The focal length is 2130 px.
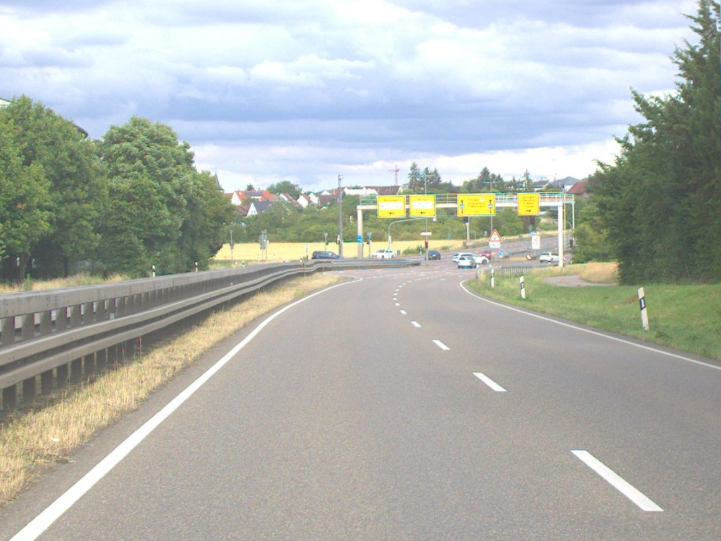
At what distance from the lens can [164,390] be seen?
23545mm

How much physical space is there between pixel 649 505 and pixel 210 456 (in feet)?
14.6

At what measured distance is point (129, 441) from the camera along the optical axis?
1770 cm

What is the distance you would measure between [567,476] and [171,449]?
3563mm

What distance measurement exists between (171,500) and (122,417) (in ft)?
19.5

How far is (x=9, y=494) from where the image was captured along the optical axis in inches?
518

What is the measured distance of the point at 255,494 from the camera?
1396 centimetres

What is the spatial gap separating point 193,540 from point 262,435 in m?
6.89

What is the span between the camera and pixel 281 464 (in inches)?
625

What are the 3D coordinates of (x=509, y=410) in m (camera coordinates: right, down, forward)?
(1.49, 1.40, 21.31)

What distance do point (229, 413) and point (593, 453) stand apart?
17.2 feet

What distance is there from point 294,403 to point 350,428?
10.1 ft

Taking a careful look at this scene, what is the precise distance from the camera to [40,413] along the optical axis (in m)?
20.4

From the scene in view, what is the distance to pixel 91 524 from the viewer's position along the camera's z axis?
12222mm

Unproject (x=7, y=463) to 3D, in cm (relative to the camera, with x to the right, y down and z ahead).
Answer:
(-243, 132, 1466)

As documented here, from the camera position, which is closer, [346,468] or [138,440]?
[346,468]

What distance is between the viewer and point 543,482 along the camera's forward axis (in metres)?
14.6

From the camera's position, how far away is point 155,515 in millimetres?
12595

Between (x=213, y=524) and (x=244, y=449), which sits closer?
(x=213, y=524)

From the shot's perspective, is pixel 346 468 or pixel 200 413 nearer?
pixel 346 468

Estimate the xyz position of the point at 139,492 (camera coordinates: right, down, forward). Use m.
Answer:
(-1.44, 1.44, 13.86)

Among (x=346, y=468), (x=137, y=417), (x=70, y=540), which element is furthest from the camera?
(x=137, y=417)

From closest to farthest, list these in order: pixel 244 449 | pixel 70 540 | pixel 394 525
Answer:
pixel 70 540, pixel 394 525, pixel 244 449
